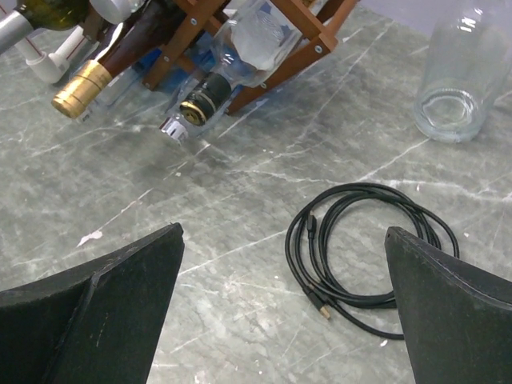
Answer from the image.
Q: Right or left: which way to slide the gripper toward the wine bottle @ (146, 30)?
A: left
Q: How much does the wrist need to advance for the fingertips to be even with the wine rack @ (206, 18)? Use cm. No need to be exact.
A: 31
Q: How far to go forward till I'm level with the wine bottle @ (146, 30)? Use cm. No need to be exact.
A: 32
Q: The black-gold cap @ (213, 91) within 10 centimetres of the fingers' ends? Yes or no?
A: no
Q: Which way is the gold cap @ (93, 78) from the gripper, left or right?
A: left
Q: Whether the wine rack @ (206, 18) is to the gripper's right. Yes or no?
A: no
